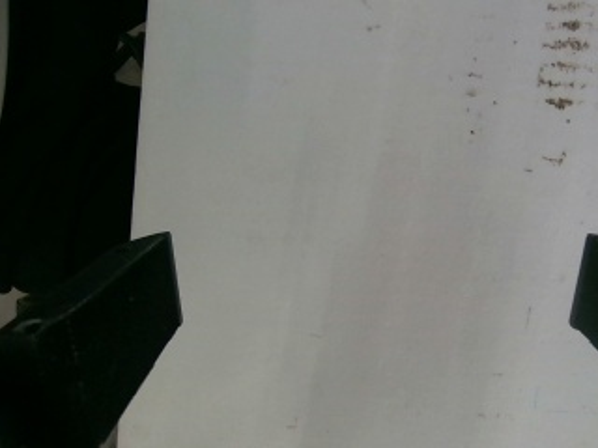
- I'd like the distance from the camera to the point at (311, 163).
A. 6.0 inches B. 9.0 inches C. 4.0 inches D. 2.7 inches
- B. 9.0 inches
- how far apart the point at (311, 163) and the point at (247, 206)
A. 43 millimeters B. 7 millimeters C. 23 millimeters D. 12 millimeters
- A. 43 millimeters
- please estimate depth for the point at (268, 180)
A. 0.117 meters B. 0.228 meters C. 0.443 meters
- B. 0.228 meters
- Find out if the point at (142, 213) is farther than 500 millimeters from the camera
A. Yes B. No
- B. No
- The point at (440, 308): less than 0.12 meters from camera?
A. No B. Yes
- A. No
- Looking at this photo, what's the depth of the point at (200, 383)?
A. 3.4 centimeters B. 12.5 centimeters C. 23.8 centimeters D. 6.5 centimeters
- C. 23.8 centimeters
